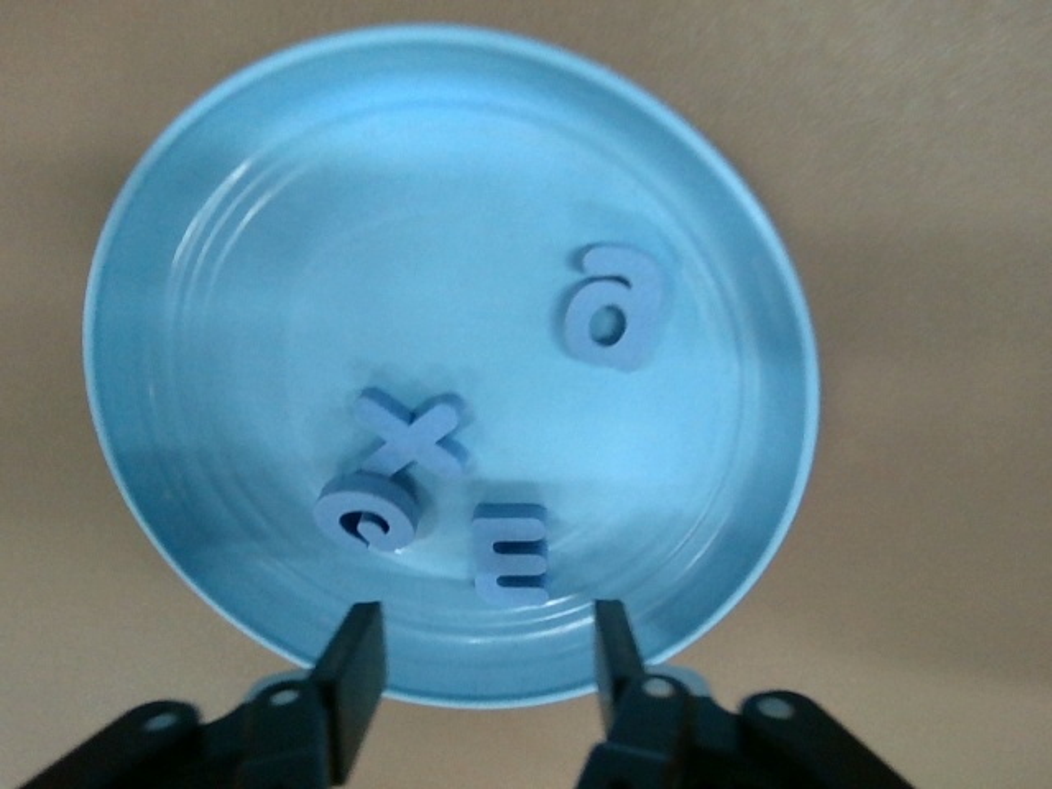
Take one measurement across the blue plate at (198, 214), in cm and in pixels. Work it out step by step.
True size ~ 19.0 cm
Opposite edges: (102, 235), (802, 495)
Size in pixels = sqrt((802 - 102)**2 + (495 - 235)**2) = 747 px
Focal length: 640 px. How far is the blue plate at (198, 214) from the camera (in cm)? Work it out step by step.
Depth = focal length * true size / size in pixels = 640 * 19.0 / 747 = 16.3 cm
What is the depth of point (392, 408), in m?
0.187
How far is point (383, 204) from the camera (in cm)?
16.9
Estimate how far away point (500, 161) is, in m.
0.162
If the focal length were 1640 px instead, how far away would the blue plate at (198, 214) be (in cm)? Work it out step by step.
Depth = focal length * true size / size in pixels = 1640 * 19.0 / 747 = 41.7 cm
